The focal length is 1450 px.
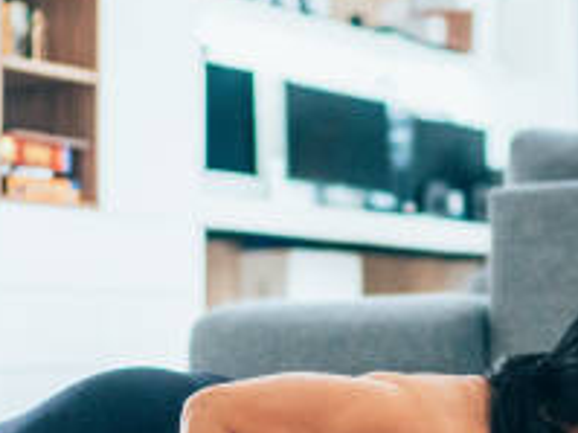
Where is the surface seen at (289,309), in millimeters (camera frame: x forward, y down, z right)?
(3453, 222, 1)

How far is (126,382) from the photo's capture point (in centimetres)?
196

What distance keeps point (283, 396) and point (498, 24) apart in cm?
622

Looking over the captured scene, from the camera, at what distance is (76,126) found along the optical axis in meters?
4.89

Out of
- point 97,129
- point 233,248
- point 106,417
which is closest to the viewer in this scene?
point 106,417

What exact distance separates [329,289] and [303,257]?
223mm

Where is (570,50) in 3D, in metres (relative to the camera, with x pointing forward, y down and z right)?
(7.52, -0.86, 1.46)

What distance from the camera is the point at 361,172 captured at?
6.49m

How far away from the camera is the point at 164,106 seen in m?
5.08

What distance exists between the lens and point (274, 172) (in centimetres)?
615

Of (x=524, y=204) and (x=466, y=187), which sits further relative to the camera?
(x=466, y=187)

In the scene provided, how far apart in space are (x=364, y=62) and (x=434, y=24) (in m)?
0.42

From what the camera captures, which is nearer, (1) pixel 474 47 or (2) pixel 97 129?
(2) pixel 97 129

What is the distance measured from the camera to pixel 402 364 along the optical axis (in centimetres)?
323

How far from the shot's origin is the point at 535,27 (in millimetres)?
7511

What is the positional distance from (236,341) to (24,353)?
1216mm

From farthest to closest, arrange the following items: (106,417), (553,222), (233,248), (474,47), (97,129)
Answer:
(474,47) > (233,248) > (97,129) > (553,222) > (106,417)

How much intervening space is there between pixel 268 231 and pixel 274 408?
13.4ft

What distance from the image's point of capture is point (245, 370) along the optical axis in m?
3.47

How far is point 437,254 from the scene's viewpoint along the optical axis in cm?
687

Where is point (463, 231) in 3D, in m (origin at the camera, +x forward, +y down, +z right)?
(6.85, 0.07, 0.83)

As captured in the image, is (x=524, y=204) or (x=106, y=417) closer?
(x=106, y=417)

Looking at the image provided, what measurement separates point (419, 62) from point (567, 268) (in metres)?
4.04
